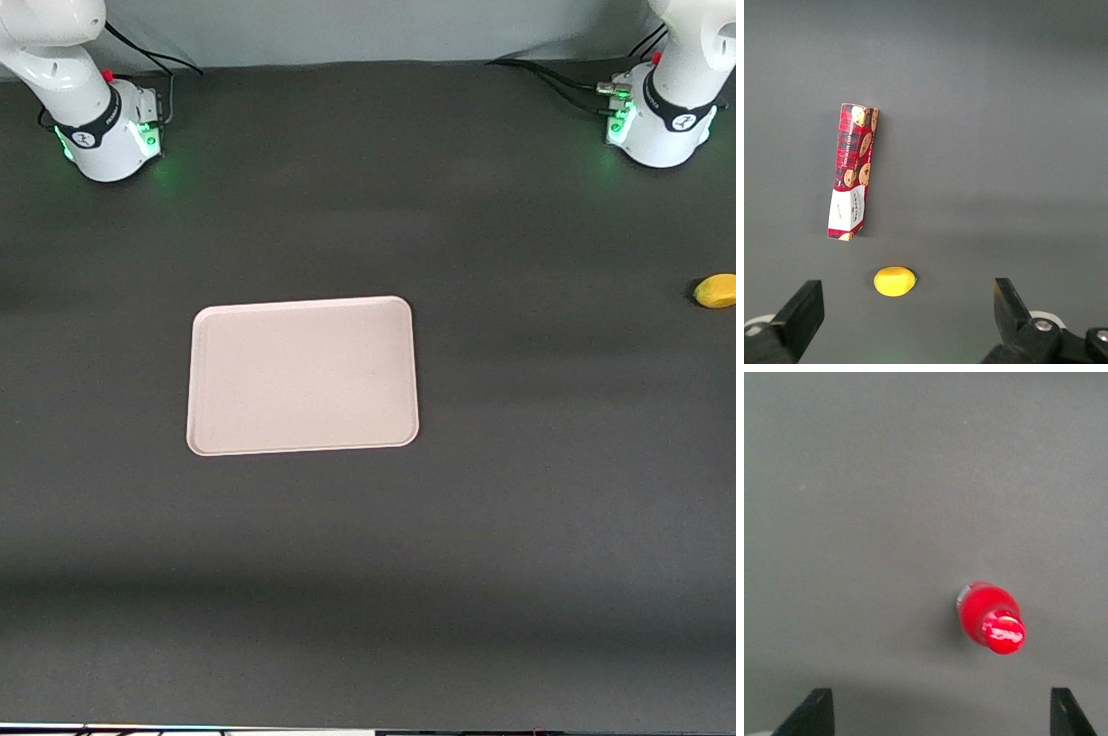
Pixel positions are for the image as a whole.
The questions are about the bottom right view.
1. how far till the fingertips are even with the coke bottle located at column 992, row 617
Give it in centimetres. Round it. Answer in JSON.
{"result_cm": 10}
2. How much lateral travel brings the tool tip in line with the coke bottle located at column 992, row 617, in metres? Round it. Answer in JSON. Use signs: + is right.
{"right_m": 0.03}
